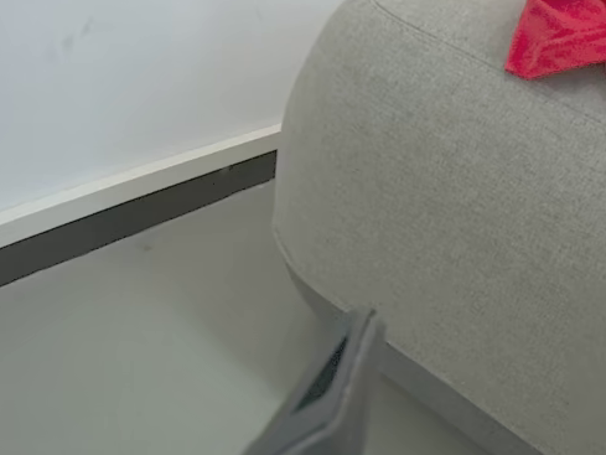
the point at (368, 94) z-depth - 40 centimetres
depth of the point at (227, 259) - 68 centimetres
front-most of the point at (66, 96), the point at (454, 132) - the point at (454, 132)
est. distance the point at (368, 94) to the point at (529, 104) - 11 centimetres
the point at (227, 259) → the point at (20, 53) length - 25 centimetres
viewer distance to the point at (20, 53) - 54 centimetres
